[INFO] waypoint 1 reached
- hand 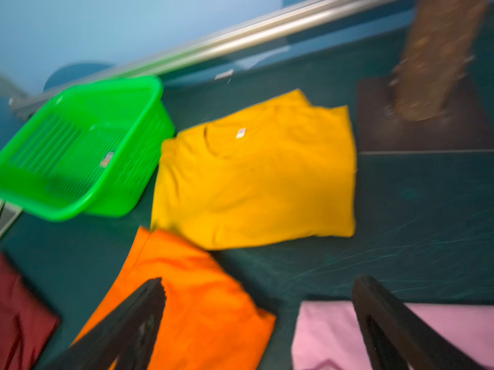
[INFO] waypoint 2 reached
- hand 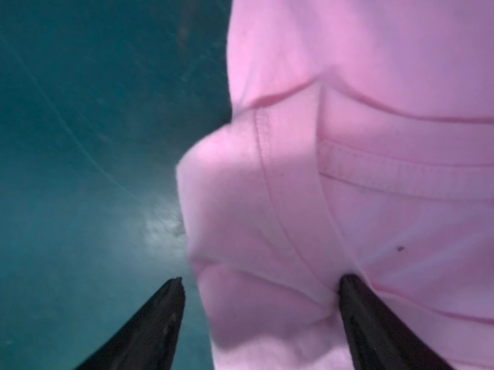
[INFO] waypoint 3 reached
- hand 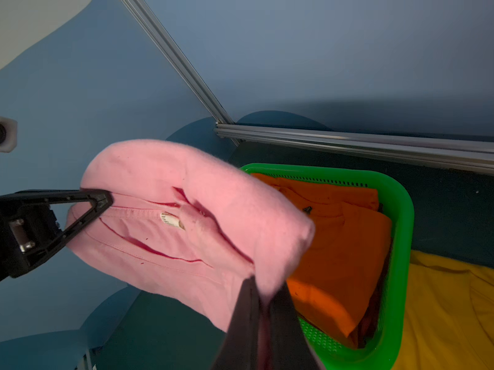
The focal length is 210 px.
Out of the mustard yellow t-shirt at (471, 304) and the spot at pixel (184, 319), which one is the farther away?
the spot at pixel (184, 319)
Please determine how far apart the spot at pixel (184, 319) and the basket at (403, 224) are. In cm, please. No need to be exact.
approx. 49 cm
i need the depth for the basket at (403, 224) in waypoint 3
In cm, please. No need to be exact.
approx. 28 cm
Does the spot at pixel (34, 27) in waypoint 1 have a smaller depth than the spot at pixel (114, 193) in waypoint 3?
no
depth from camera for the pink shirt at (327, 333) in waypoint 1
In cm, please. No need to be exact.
approx. 21 cm
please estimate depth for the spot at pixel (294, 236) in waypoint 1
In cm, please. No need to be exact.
approx. 26 cm
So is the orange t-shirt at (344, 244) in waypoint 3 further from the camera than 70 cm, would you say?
no
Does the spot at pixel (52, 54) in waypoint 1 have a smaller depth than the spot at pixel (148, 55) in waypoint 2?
no
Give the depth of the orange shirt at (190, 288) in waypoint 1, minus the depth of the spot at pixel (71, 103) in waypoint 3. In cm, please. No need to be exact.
-18 cm
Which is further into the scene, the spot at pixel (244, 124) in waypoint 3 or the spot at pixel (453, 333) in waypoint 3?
the spot at pixel (244, 124) in waypoint 3
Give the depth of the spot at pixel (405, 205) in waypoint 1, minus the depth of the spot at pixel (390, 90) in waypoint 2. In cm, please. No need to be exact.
16 cm
